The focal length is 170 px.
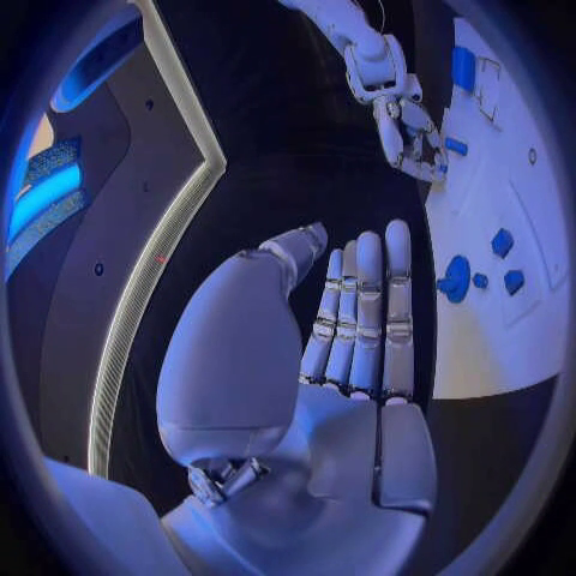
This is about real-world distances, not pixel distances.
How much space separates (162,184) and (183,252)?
2.041 ft

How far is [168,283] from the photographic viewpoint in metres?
1.081

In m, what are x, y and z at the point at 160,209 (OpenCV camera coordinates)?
(-1.157, -0.561, 1.123)

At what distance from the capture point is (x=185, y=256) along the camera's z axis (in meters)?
1.120

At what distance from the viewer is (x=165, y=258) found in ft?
3.823

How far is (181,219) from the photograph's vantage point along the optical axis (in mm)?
1253

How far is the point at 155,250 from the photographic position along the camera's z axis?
110.1 centimetres

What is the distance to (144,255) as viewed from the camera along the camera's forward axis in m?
1.037

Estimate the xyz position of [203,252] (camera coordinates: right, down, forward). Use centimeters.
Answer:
(-60.2, -19.6, 103.8)

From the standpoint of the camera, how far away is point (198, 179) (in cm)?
132.4

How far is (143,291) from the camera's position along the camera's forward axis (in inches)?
40.69

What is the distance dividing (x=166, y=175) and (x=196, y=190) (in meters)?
0.331

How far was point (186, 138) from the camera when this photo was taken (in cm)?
123.1

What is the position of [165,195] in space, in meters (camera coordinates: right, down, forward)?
(-1.142, -0.681, 1.145)
